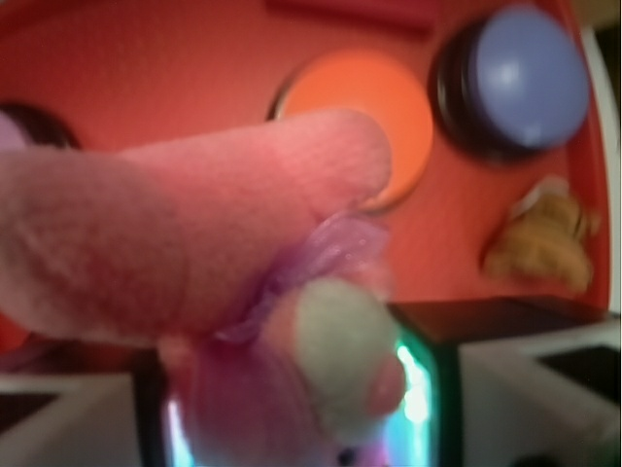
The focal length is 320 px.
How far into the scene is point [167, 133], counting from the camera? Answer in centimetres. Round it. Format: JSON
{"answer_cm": 18}
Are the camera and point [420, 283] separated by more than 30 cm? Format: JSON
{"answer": false}
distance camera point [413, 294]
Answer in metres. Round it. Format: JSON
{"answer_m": 0.19}
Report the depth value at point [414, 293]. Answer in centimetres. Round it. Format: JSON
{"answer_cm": 19}
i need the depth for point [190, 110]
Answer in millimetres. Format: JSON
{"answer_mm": 177}
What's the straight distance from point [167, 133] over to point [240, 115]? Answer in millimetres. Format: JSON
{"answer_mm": 43}
